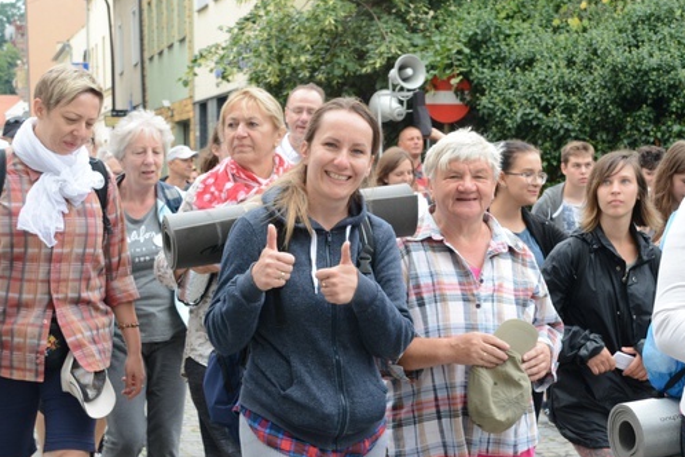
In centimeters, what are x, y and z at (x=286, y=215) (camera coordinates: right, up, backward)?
(-16, 4, -352)

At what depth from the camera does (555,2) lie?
51.2 ft

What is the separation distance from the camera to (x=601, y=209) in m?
5.36

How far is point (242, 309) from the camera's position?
10.9 feet

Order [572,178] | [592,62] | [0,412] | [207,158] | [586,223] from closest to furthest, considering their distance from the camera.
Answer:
[0,412], [586,223], [207,158], [572,178], [592,62]

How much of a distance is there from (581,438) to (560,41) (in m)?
9.25

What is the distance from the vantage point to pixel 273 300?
3.46 metres

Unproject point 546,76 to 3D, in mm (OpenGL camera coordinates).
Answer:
(2287, 1703, -13193)

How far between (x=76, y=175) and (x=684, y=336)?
92.9 inches

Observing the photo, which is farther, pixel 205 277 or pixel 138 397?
pixel 138 397

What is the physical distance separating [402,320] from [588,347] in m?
1.74

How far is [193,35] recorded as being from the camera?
29.5 metres

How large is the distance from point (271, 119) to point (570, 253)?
4.79ft

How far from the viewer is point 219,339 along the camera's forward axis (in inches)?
136

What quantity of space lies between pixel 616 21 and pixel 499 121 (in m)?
1.89

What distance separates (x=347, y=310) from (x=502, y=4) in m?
12.7

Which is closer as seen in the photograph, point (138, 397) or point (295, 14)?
point (138, 397)

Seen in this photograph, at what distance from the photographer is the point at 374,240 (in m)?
3.69

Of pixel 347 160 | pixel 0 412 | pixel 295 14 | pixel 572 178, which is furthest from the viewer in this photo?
pixel 295 14

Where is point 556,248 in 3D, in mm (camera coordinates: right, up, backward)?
(962, -89, -5285)

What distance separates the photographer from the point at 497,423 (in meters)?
3.78

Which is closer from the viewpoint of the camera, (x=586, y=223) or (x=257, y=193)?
(x=257, y=193)

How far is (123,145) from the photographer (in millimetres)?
5613
